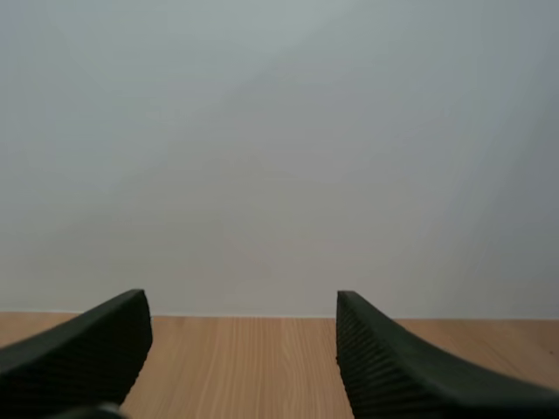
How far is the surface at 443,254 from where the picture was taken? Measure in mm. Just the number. 430
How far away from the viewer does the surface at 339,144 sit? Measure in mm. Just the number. 391
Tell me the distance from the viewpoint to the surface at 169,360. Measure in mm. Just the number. 386
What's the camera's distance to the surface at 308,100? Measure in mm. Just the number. 378
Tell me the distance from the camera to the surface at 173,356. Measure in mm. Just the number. 394
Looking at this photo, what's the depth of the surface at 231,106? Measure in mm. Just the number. 377
